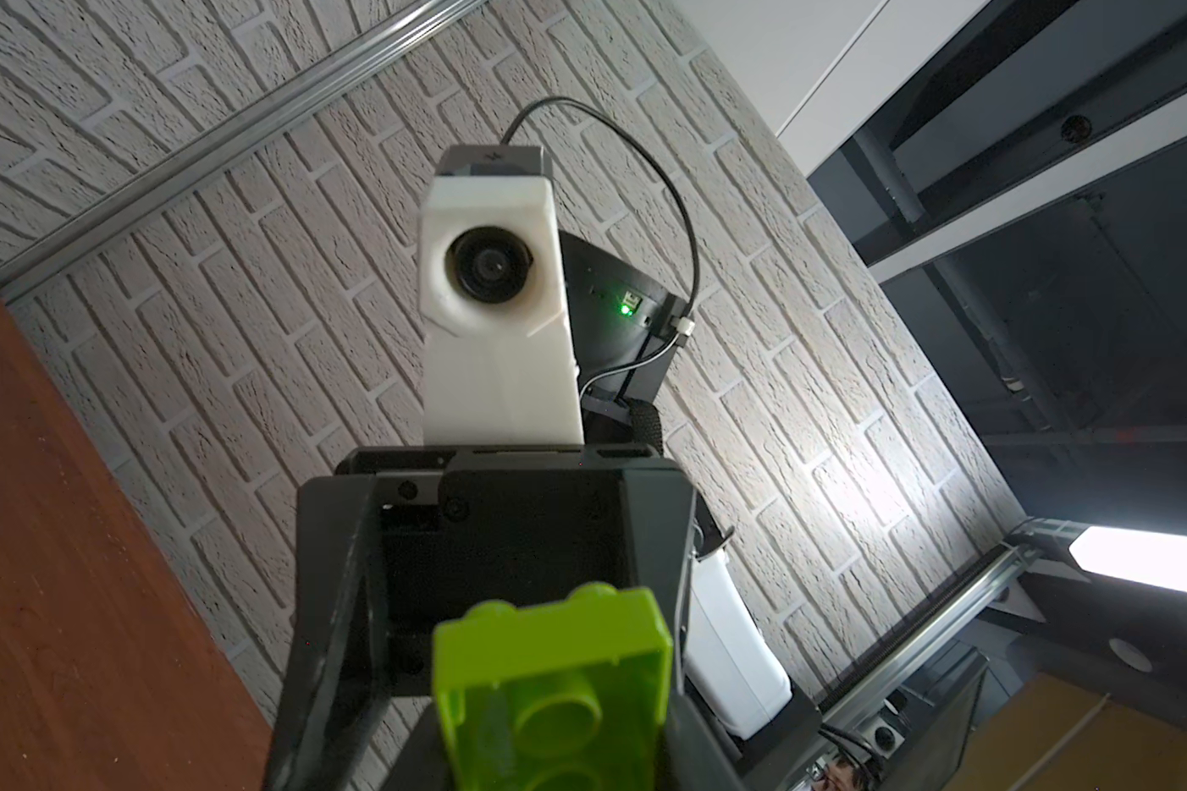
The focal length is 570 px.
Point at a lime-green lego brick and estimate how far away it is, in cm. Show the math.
Location: (547, 678)
Opposite edges: (443, 733), (657, 733)
Span in the image = 657 - 443 = 214 px
True span ≈ 2.9 cm
Depth = focal length * true span / span in the image = 570 * 2.9 / 214 = 7.7 cm
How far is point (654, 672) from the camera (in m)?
0.07
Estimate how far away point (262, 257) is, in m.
0.75
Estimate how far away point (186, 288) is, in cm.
73.7
